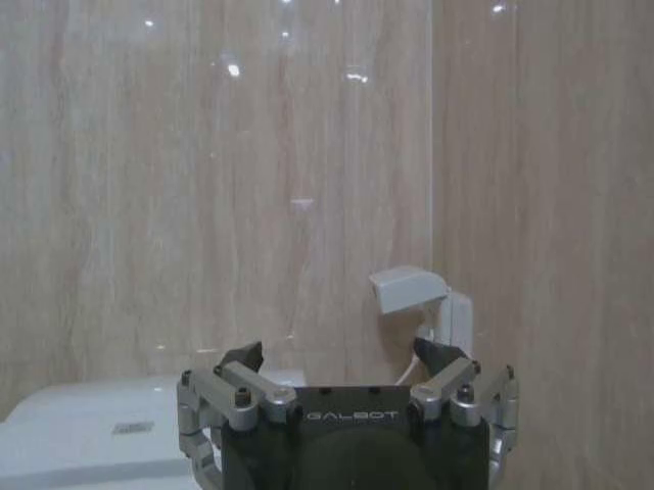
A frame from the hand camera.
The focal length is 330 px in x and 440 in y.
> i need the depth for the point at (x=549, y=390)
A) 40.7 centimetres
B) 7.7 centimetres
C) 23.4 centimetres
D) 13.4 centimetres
A
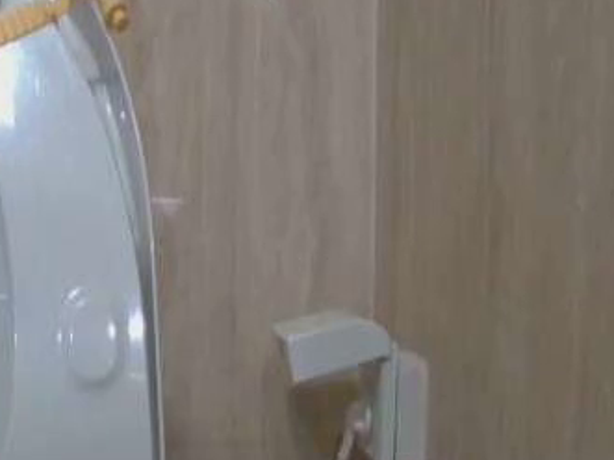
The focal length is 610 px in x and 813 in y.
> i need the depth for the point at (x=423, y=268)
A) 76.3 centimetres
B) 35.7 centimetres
A
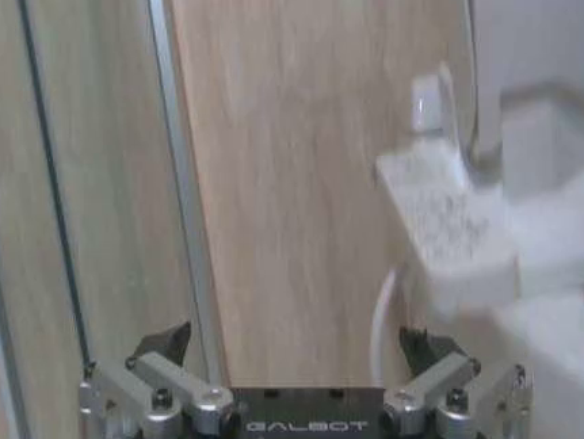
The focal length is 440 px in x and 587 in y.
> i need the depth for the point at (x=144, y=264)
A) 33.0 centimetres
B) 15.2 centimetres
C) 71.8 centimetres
C
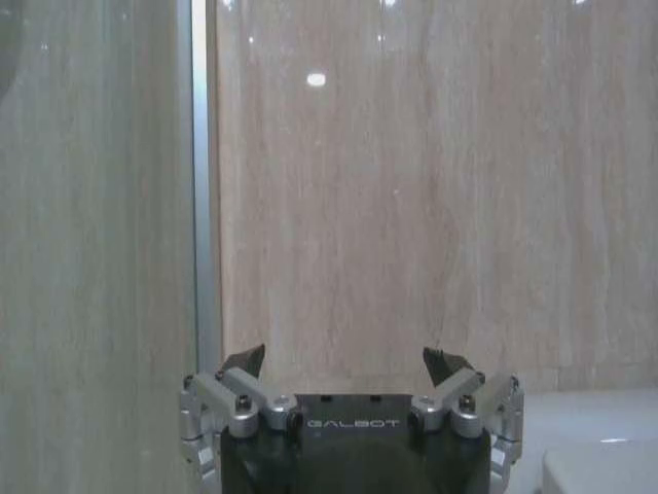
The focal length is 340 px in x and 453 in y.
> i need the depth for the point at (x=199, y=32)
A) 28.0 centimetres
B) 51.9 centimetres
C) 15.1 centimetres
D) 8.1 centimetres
B
